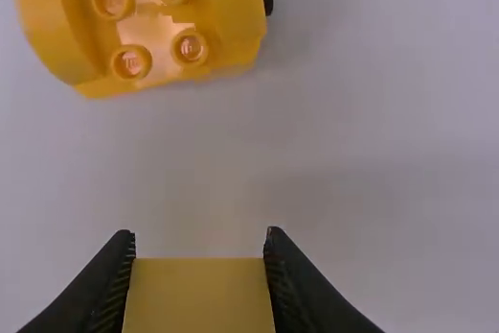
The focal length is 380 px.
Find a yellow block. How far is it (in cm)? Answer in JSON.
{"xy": [199, 299], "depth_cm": 8.2}
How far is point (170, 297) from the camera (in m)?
0.083
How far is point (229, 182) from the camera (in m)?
0.123
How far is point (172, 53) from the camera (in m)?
0.091
